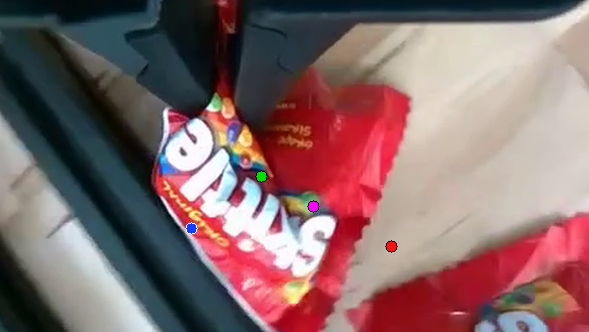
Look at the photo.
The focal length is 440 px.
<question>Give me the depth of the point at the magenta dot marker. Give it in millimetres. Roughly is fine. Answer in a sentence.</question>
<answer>The estimated depth of the point at the magenta dot marker from the camera is 103 mm.</answer>
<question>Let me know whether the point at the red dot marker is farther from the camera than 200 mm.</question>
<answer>Nope</answer>
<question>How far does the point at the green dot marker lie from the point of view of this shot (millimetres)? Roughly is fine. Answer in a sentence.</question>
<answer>The range from the camera to the point at the green dot marker is 98 mm.</answer>
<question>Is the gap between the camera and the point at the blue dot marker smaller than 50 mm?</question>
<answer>Nope</answer>
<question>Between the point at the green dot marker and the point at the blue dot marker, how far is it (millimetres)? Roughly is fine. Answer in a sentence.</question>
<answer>The distance separating the point at the blue dot marker and the point at the green dot marker is roughly 20 mm.</answer>
